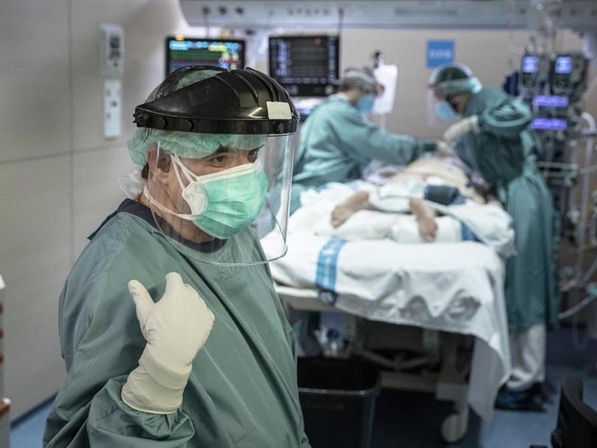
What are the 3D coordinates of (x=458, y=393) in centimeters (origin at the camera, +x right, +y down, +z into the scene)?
(71, 75, 380)

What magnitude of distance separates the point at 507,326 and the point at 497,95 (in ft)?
4.39

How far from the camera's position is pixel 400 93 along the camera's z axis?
20.4ft

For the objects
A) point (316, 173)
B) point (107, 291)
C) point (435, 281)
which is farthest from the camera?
point (316, 173)

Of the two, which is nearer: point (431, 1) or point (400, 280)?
point (400, 280)

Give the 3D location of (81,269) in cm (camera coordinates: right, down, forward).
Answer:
(-41, 8, 159)

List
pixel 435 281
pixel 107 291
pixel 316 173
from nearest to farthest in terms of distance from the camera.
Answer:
pixel 107 291, pixel 435 281, pixel 316 173

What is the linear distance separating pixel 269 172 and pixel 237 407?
18.8 inches

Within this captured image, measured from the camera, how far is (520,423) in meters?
4.25

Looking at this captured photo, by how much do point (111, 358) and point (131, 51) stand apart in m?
3.55

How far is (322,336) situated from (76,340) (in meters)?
3.23

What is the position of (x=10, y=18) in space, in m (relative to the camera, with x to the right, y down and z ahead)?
(-1.20, -0.86, 3.54)

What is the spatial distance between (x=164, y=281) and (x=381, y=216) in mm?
2388

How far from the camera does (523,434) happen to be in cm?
410

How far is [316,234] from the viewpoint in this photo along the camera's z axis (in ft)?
12.7

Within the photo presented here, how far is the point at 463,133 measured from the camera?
4.89 m

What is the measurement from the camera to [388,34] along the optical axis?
20.1 feet

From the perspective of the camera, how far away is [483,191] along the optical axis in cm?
475

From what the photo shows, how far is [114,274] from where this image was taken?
5.03 ft

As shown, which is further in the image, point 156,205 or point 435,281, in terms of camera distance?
point 435,281

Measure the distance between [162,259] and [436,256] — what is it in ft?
6.94

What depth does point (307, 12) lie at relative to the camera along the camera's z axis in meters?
4.94

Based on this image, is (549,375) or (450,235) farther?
(549,375)
